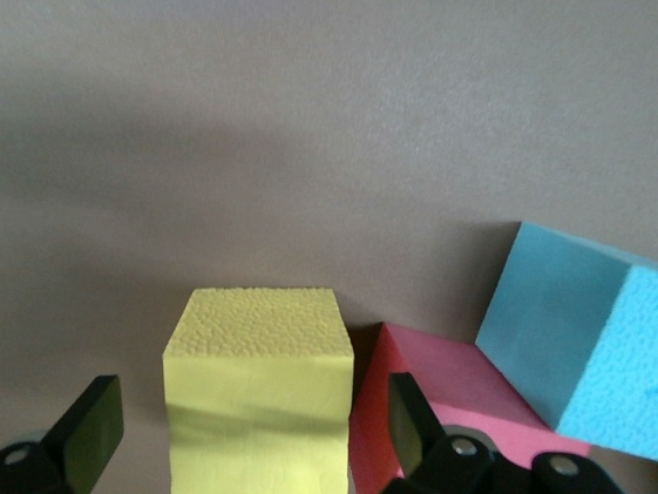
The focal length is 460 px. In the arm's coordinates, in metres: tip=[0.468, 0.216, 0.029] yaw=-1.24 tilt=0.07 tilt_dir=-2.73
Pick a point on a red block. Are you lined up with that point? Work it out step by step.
Red block: at (436, 390)
Spot straight below the gripper: (255, 379)
Gap right in the picture ≈ 0.060 m
Gap up in the picture ≈ 0.004 m
Picture right, in the arm's axes = (cos(yaw), sin(yaw)) = (cos(-1.24), sin(-1.24)) = (0.325, -0.946)
Picture up, in the arm's axes = (-sin(yaw), cos(yaw)) = (0.946, 0.325)
Move = gap right * picture right + gap up * picture up = 0.060 * (0.325, -0.946) + 0.004 * (0.946, 0.325) = (0.023, -0.055) m
New position = tip + move = (0.468, 0.216) + (0.023, -0.055) = (0.491, 0.161) m
Distance to move = sqrt(0.023^2 + (-0.055)^2) = 0.060 m
Lined up (within 0.02 m)? 0.060 >= 0.02, so no
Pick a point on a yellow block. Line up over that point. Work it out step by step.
Yellow block: at (258, 390)
Spot straight below the gripper: (255, 379)
Gap right in the picture ≈ 0.002 m
Gap up in the picture ≈ 0.015 m, ignoring height (the point only appears below the landing spot because of the viewpoint)
Picture right, in the arm's axes = (cos(yaw), sin(yaw)) = (cos(-1.24), sin(-1.24)) = (0.325, -0.946)
Picture up, in the arm's axes = (-sin(yaw), cos(yaw)) = (0.946, 0.325)
Move = gap right * picture right + gap up * picture up = 0.002 * (0.325, -0.946) + 0.015 * (0.946, 0.325) = (0.015, 0.003) m
New position = tip + move = (0.468, 0.216) + (0.015, 0.003) = (0.483, 0.219) m
Distance to move = sqrt(0.015^2 + 0.003^2) = 0.015 m
Lined up to begin with (within 0.02 m)? 0.015 < 0.02, so yes
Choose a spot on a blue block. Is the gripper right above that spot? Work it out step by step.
Blue block: at (576, 331)
Spot straight below the gripper: (255, 379)
Gap right in the picture ≈ 0.104 m
Gap up in the picture ≈ 0.023 m
Picture right, in the arm's axes = (cos(yaw), sin(yaw)) = (cos(-1.24), sin(-1.24)) = (0.325, -0.946)
Picture up, in the arm's axes = (-sin(yaw), cos(yaw)) = (0.946, 0.325)
Move = gap right * picture right + gap up * picture up = 0.104 * (0.325, -0.946) + 0.023 * (0.946, 0.325) = (0.056, -0.091) m
New position = tip + move = (0.468, 0.216) + (0.056, -0.091) = (0.524, 0.125) m
Distance to move = sqrt(0.056^2 + (-0.091)^2) = 0.107 m
Lined up (within 0.02 m)? 0.107 >= 0.02, so no
